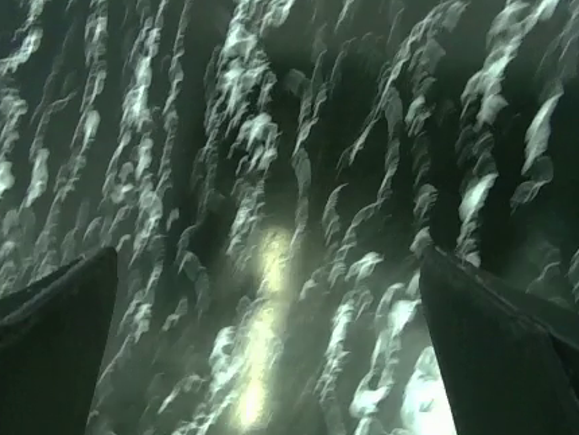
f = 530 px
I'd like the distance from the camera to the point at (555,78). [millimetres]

389 mm

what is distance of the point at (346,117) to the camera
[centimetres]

43.9 cm

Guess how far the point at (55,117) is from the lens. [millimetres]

536 mm

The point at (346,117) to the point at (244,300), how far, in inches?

7.1 in

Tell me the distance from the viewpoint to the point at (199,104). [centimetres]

48.2 cm

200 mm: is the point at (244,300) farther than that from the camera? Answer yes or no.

yes

